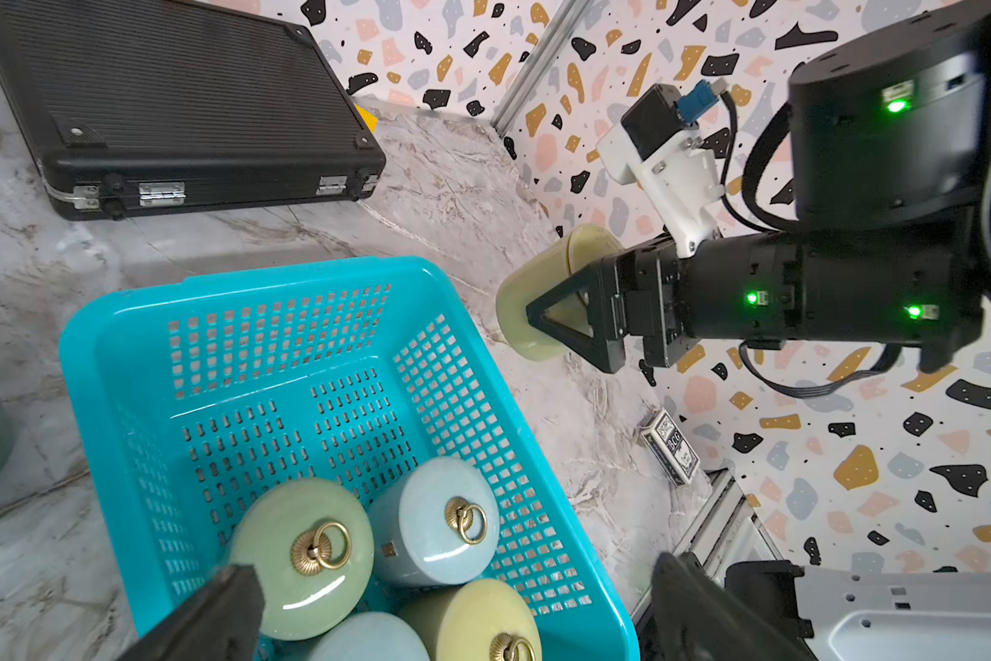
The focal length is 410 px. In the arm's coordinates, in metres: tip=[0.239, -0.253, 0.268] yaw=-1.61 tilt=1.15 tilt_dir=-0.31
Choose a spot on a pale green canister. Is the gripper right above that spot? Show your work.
Pale green canister: pixel (300, 557)
Going straight down, the gripper lands at: (293, 619)
Offset right in the picture ≈ -0.003 m
Offset up in the picture ≈ 0.026 m
Picture right, in the arm's axes = (cos(yaw), sin(yaw)) = (cos(-1.61), sin(-1.61)) = (-0.039, -0.999)
Picture up, in the arm's axes = (-sin(yaw), cos(yaw)) = (0.999, -0.039)
Move = offset right × picture right + offset up × picture up = -0.003 × (-0.039, -0.999) + 0.026 × (0.999, -0.039) = (0.026, 0.002) m
Target = tip + move = (0.239, -0.253) + (0.026, 0.002) = (0.265, -0.251) m
Length of the move = √(0.026² + 0.002²) = 0.026 m
Lined up (within 0.02 m)? 0.026 ≥ 0.02, so no
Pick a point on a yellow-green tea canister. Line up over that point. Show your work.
Yellow-green tea canister: pixel (530, 279)
Going straight down, the gripper lands at: (293, 619)
Offset right in the picture ≈ 0.118 m
Offset up in the picture ≈ 0.214 m
Picture right, in the arm's axes = (cos(yaw), sin(yaw)) = (cos(-1.61), sin(-1.61)) = (-0.039, -0.999)
Picture up, in the arm's axes = (-sin(yaw), cos(yaw)) = (0.999, -0.039)
Move = offset right × picture right + offset up × picture up = 0.118 × (-0.039, -0.999) + 0.214 × (0.999, -0.039) = (0.209, -0.126) m
Target = tip + move = (0.239, -0.253) + (0.209, -0.126) = (0.448, -0.379) m
Length of the move = √(0.209² + (-0.126)²) = 0.244 m
Lined up before moving (within 0.02 m)? 0.244 ≥ 0.02, so no
